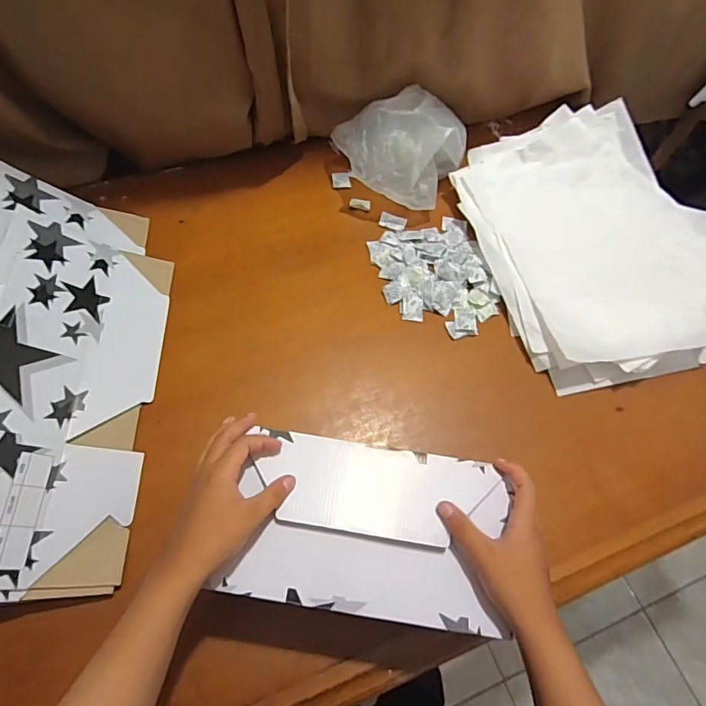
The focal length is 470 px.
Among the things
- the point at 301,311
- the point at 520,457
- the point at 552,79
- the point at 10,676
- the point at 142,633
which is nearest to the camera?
the point at 142,633

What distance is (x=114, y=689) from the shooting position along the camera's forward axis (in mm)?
316

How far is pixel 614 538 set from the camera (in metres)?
0.548

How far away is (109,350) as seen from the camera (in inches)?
22.84

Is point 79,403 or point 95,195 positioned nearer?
point 79,403

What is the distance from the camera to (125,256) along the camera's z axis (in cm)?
64.1

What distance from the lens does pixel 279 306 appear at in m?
0.680

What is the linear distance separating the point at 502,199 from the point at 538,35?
9.44 inches

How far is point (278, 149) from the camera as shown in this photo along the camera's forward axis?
2.620 feet

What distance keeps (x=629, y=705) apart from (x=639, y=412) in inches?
34.49

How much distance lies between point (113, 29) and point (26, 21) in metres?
0.084

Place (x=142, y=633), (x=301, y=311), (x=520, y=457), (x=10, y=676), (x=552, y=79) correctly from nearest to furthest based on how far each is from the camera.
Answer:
(x=142, y=633) → (x=10, y=676) → (x=520, y=457) → (x=301, y=311) → (x=552, y=79)

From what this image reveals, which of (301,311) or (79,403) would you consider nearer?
(79,403)

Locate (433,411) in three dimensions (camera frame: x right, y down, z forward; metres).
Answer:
(0.102, 0.074, 0.613)

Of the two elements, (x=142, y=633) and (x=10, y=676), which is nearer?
(x=142, y=633)

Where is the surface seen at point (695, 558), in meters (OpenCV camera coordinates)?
(0.896, 0.536, 1.290)

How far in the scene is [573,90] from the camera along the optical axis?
2.743ft

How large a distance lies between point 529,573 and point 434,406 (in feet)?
0.810

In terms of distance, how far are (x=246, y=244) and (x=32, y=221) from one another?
277 mm

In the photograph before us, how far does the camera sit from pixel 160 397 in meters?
0.589

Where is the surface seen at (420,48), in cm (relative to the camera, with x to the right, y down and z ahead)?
(9.6, -43.7, 66.6)

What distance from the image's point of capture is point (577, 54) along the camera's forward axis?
2.558 ft

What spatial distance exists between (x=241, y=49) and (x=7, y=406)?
0.509m
